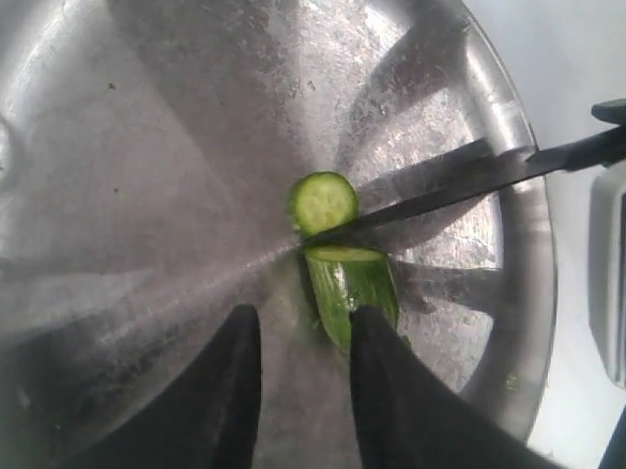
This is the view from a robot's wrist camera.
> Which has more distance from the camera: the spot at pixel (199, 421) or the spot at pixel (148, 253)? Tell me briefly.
The spot at pixel (148, 253) sits farther back.
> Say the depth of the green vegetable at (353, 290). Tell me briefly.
Depth: 16.3 cm.
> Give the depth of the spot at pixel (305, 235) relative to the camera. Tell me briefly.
The camera is 19.4 cm from the spot at pixel (305, 235).
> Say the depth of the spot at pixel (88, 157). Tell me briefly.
15.4 cm from the camera.
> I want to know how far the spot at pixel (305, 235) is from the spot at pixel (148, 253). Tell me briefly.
I'd say 5.8 cm.
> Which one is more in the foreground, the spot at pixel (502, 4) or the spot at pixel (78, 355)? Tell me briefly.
The spot at pixel (78, 355), by the look of it.
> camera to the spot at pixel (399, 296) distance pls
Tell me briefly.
About 21.8 cm from the camera.
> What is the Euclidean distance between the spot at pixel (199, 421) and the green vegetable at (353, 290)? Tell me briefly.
About 9.4 cm, straight-line.
